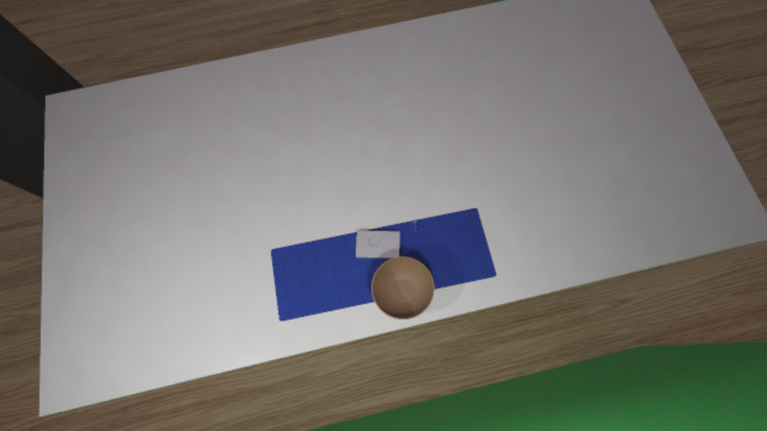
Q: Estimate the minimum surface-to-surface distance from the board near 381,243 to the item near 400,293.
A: 2.7 cm.
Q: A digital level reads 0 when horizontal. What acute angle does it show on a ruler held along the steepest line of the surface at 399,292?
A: 0 degrees.
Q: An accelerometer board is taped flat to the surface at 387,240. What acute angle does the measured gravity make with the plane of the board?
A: 89 degrees.
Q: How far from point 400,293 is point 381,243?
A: 14.5 cm.
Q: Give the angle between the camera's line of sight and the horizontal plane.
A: 72 degrees.
